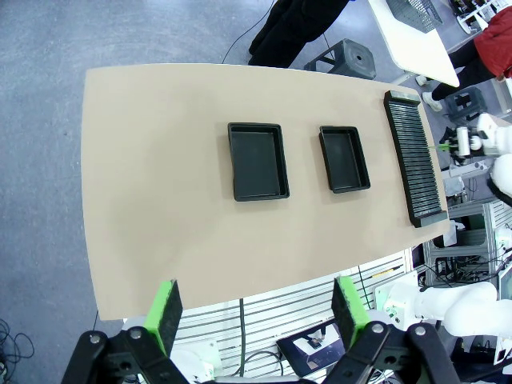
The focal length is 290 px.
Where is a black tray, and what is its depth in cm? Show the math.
Position in the image: (260, 179)
Edges: (255, 123), (262, 199)
Span in pixels = sqrt((262 - 255)^2 + (199 - 123)^2) = 76 px
Physical span ≈ 18.7 cm
Distance = focal length * physical span / span in pixels = 290 * 18.7 / 76 = 71.4 cm
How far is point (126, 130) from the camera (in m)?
0.605
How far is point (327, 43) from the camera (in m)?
2.066
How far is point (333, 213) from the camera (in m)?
0.768
